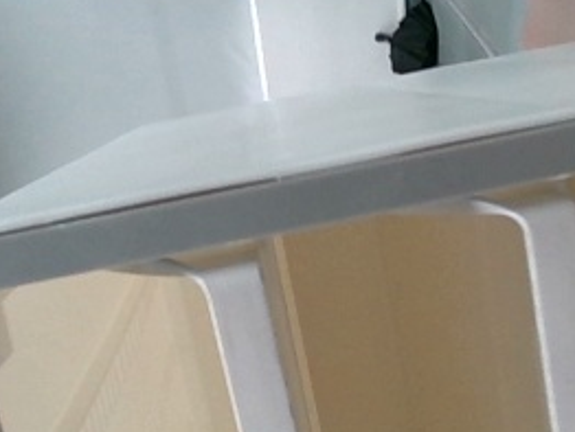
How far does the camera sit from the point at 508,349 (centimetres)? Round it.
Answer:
21cm
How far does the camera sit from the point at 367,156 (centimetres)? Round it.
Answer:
17cm
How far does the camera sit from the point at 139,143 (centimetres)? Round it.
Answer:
35cm
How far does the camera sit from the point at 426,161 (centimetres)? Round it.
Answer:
17cm
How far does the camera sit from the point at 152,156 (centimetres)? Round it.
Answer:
27cm
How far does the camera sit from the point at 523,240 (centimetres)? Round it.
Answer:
18cm
